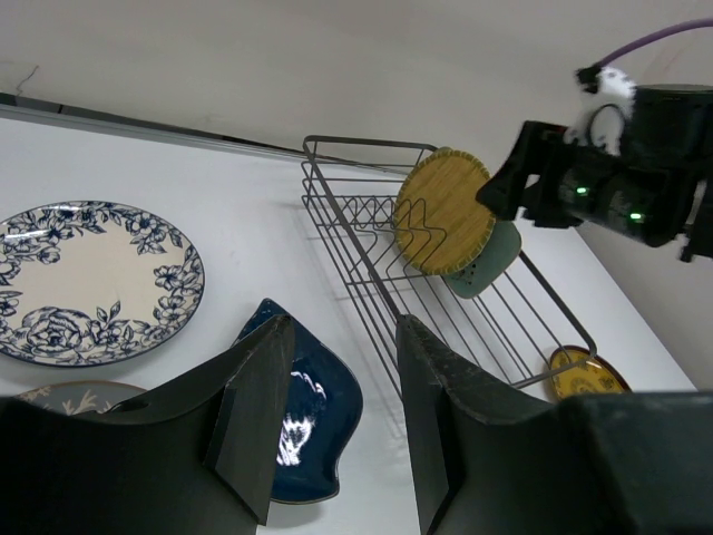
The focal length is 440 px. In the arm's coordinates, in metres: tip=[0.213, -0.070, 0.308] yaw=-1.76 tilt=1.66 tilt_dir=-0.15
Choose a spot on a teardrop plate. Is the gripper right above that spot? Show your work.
Teardrop plate: pixel (316, 418)
Going straight down, the gripper lands: below the picture
Error right in the picture ≈ 0.064 m
Error up in the picture ≈ 0.102 m
Picture right, in the arm's axes = (cos(yaw), sin(yaw)) = (cos(-1.76), sin(-1.76)) = (-0.188, -0.982)
Picture up, in the arm's axes = (-sin(yaw), cos(yaw)) = (0.982, -0.188)
Move = error right * picture right + error up * picture up = 0.064 * (-0.188, -0.982) + 0.102 * (0.982, -0.188) = (0.088, -0.082) m
Goal = tip + move = (0.213, -0.070) + (0.088, -0.082) = (0.301, -0.152) m
Length of the move = sqrt(0.088^2 + (-0.082)^2) = 0.120 m
Lined up (within 0.02 m)? 0.120 >= 0.02, so no
